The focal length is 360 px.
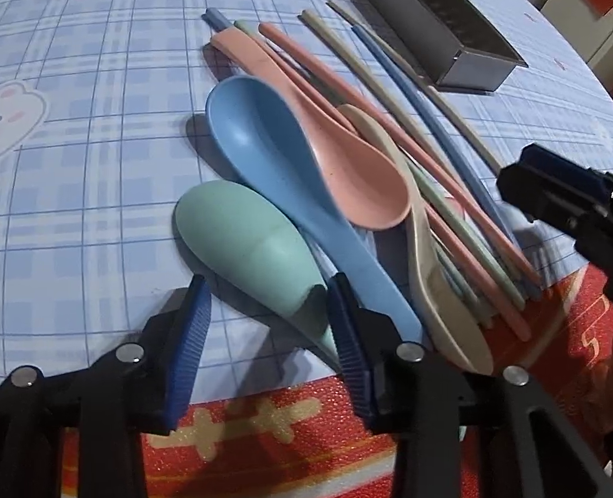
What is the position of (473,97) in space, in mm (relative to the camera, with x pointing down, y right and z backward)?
(-115, 137, -251)

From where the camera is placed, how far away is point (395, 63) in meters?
0.233

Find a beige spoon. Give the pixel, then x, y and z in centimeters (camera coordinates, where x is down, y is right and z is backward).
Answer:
(423, 254), at (0.4, 5.3, -15.9)

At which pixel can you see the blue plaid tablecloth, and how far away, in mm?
[34,66], 140 mm

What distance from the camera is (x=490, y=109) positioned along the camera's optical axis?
25.3 cm

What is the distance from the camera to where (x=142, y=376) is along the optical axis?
2.87 inches

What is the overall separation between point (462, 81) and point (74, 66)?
269mm

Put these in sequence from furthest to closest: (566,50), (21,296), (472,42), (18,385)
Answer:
(566,50), (472,42), (21,296), (18,385)

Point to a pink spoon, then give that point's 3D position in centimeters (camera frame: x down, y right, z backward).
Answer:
[346, 166], at (-3.7, 1.8, -16.1)

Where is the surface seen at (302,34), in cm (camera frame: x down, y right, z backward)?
(-14.3, 0.0, -21.4)

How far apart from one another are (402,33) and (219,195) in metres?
0.222

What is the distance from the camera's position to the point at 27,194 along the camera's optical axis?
0.389 ft

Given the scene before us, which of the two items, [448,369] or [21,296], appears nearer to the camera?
[448,369]

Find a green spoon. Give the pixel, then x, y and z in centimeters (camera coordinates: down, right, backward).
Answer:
(246, 248), at (0.0, -2.1, -12.4)

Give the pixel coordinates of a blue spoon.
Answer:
(270,154)

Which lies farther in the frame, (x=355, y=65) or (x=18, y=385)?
(x=355, y=65)

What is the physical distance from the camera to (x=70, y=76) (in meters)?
0.146

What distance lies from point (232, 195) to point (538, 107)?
335 mm

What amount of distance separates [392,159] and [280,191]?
54 mm

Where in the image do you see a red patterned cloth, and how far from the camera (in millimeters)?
(270, 466), 114 millimeters

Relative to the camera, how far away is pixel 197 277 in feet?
0.382

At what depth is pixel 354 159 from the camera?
0.528 feet

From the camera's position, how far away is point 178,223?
0.135 meters
